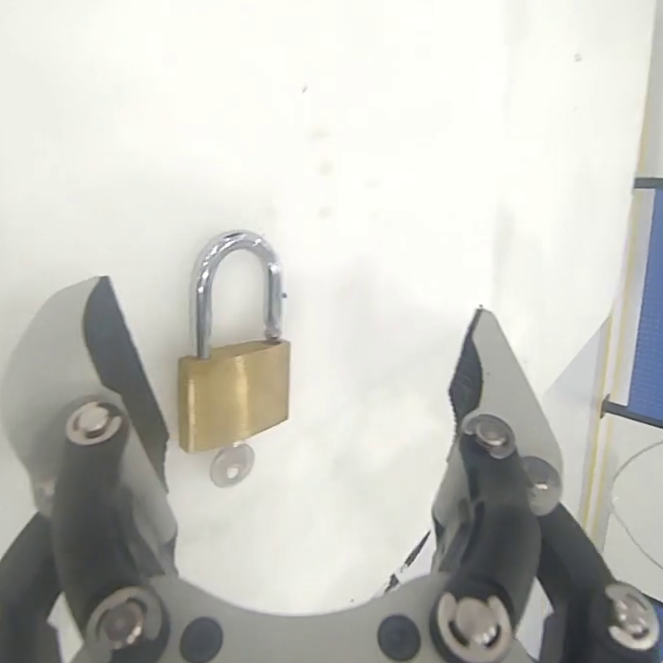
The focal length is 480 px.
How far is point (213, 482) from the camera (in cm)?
18.9
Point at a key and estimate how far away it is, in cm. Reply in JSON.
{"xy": [227, 469], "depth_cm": 19.3}
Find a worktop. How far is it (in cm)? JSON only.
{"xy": [0, 40], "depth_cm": 11.0}
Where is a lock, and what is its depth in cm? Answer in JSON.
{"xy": [234, 393], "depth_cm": 17.0}
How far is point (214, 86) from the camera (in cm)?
15.2
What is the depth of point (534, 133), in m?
0.329
